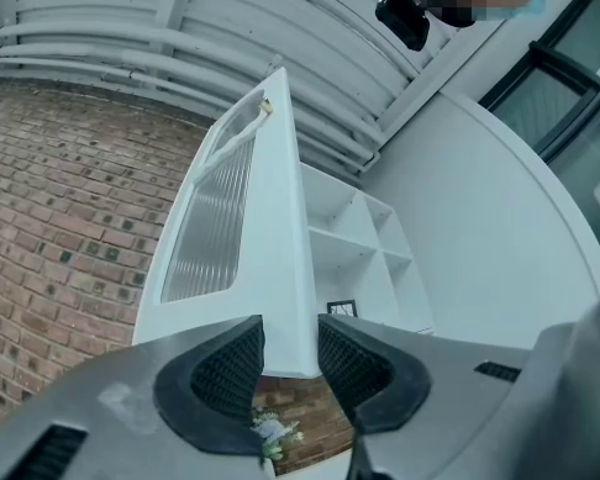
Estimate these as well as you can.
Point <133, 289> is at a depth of 43.8 centimetres.
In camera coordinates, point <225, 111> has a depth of 106.1 centimetres.
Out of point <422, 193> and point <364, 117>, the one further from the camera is point <364, 117>.
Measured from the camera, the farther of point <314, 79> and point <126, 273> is point <314, 79>.
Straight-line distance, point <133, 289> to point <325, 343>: 62.2 centimetres.
